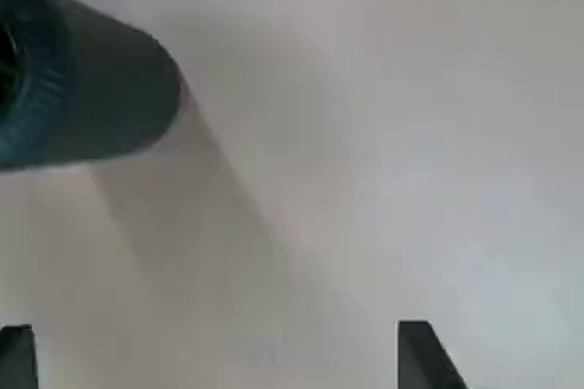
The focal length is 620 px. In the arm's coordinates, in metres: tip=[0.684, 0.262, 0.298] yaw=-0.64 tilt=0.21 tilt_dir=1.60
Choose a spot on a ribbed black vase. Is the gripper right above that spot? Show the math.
Ribbed black vase: pixel (89, 91)
Where the gripper would land: (300, 205)
Error right in the image ≈ -0.099 m
Error up in the image ≈ 0.073 m
Image right, in the arm's axes = (cos(yaw), sin(yaw)) = (cos(-0.64), sin(-0.64)) = (0.802, -0.597)
Image up, in the arm's axes = (-sin(yaw), cos(yaw)) = (0.597, 0.802)
Move = error right × image right + error up × image up = -0.099 × (0.802, -0.597) + 0.073 × (0.597, 0.802) = (-0.036, 0.118) m
Target = tip + move = (0.684, 0.262) + (-0.036, 0.118) = (0.648, 0.380) m
Length of the move = √((-0.036)² + 0.118²) = 0.123 m
Lined up (within 0.02 m)? 0.123 ≥ 0.02, so no
